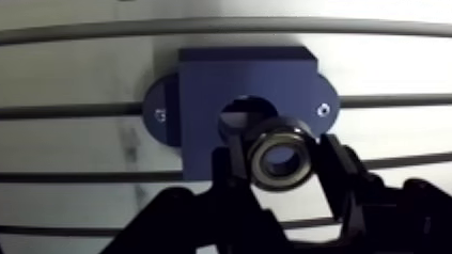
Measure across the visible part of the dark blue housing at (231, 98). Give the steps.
True size ≈ 10.5 cm
Endpoints: (148, 132), (317, 65)
Apparent size = √((317 - 148)² + (132 - 65)²) = 182 px
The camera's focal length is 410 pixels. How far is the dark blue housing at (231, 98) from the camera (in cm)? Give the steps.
Depth = focal length · true size / apparent size = 410 · 10.5 / 182 = 23.7 cm
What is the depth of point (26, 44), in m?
0.225
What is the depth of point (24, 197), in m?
0.271
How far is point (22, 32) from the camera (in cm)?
22.7
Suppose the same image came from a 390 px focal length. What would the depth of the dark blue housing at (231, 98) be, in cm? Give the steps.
Depth = focal length · true size / apparent size = 390 · 10.5 / 182 = 22.5 cm
